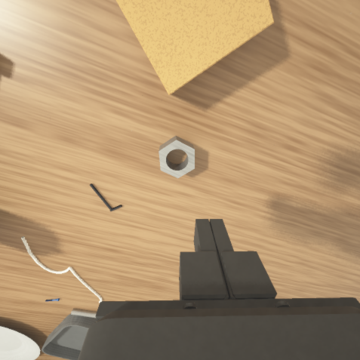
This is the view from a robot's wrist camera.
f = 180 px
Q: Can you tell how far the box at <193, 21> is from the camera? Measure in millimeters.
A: 131
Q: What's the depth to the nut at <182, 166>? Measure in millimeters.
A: 209
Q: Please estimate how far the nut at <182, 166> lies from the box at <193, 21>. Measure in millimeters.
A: 124
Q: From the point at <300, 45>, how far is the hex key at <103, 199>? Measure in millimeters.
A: 269
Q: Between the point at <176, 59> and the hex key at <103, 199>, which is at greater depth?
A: hex key at <103, 199>
